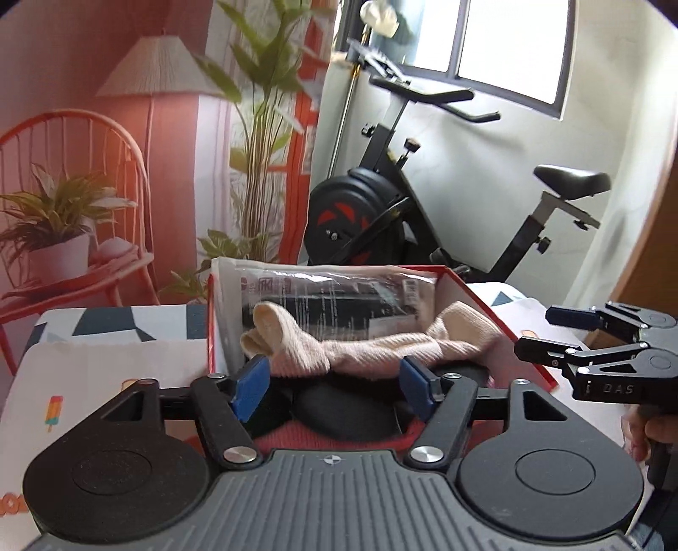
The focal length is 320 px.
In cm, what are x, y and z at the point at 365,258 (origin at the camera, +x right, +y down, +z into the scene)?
(12.1, -10.9, 121.2)

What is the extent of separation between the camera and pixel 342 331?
333 millimetres

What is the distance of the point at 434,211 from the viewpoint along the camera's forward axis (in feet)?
4.144

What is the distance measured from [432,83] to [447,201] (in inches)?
20.60

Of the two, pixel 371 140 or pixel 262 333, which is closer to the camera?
pixel 262 333

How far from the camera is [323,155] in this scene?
1361 mm

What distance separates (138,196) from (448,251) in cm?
115.0

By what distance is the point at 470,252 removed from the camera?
120.4 centimetres

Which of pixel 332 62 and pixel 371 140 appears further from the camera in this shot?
pixel 332 62

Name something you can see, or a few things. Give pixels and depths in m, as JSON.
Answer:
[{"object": "plastic packet", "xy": [330, 296], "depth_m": 0.336}, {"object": "cloth", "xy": [372, 346], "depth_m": 0.290}, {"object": "exercise bike", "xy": [382, 211], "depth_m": 1.088}]

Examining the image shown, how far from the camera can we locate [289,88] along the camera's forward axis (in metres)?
0.691

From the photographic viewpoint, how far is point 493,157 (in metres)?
1.019

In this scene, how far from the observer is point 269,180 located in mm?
805

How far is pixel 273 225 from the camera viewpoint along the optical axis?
0.897 meters

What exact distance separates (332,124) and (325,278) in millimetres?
1226

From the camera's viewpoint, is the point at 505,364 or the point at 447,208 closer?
the point at 505,364

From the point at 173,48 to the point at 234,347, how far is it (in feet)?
1.919

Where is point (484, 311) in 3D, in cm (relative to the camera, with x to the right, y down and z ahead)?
(18.1, 3.0, 34.9)
